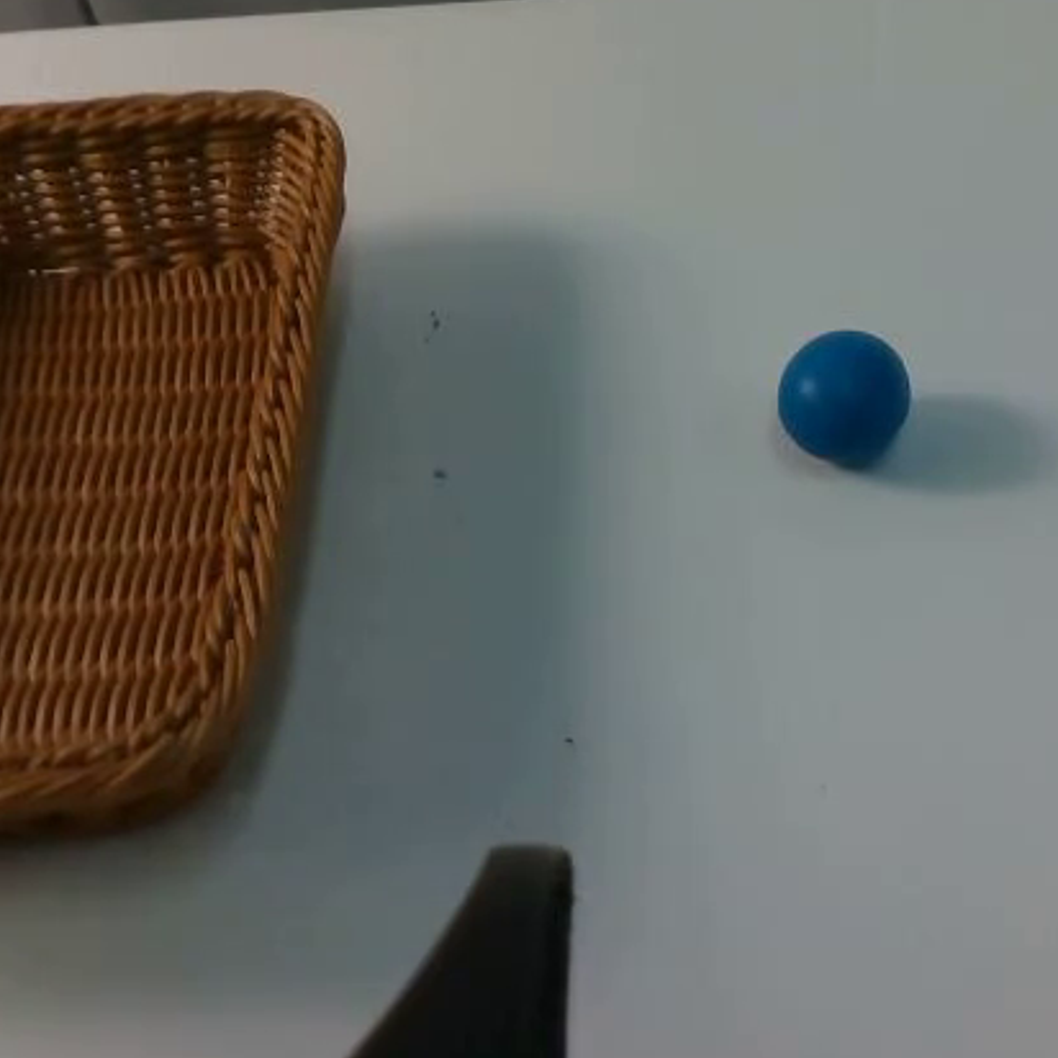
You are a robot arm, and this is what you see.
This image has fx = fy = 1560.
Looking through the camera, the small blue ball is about 0.48 meters away.
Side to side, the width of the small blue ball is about 0.04 meters.
